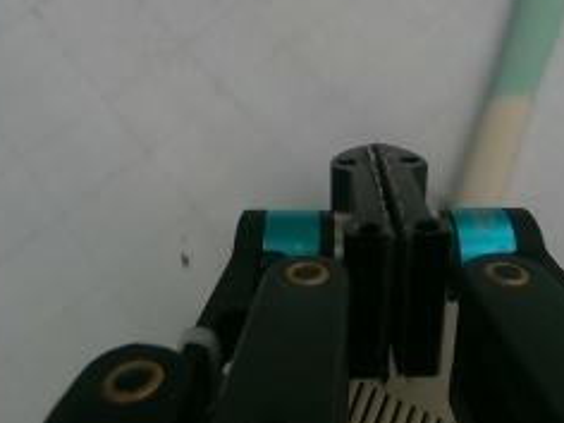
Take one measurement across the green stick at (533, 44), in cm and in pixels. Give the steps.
Real span ≈ 1.3 cm
Edges: (504, 34), (554, 52)
Span in pixels = sqrt((554 - 504)^2 + (52 - 34)^2) = 53 px
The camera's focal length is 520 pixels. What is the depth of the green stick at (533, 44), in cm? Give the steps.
Depth = focal length * real span / span in pixels = 520 * 1.3 / 53 = 12.8 cm
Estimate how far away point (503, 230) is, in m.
0.08
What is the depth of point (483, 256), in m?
0.07
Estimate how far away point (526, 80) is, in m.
0.12
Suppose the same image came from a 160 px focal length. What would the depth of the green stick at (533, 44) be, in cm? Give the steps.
Depth = focal length * real span / span in pixels = 160 * 1.3 / 53 = 3.9 cm
